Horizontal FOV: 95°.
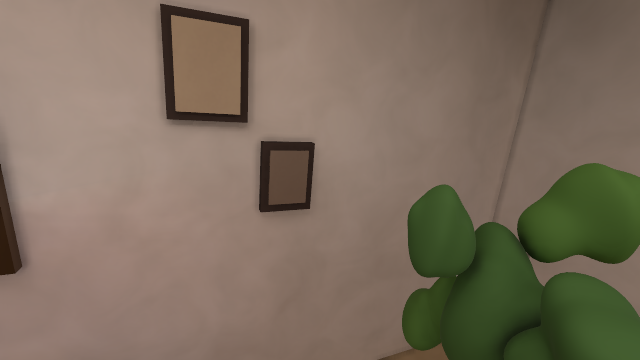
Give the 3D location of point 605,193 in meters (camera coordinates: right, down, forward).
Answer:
(0.676, 0.032, 0.698)

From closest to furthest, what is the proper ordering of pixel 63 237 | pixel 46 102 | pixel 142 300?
pixel 46 102
pixel 63 237
pixel 142 300

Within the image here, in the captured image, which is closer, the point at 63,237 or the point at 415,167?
the point at 63,237

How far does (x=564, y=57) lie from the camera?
6.711 ft

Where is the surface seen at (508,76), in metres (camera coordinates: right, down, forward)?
(1.396, -0.767, 2.182)

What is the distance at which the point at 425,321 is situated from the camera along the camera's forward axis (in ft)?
3.566

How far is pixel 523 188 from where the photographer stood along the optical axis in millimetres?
2329

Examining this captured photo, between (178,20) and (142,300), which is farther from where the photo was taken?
(142,300)

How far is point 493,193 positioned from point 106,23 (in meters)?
2.780

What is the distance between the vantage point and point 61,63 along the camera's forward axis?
1.210 meters

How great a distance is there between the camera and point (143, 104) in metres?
1.358

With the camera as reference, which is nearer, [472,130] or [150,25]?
[150,25]

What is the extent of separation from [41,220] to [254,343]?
4.541 ft

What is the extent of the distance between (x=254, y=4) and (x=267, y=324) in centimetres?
189.4

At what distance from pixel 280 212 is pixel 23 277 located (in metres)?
1.236

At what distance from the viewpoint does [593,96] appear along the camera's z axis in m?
1.904

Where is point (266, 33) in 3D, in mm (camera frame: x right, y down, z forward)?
(-268, -733, 1474)

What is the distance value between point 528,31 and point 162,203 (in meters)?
2.682

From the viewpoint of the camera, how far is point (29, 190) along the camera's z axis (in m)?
1.286

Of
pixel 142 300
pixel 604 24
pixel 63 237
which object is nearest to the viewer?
pixel 63 237

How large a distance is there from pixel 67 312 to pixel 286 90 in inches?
62.42

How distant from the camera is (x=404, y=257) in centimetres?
229.3

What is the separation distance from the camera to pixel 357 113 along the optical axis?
1.791 meters
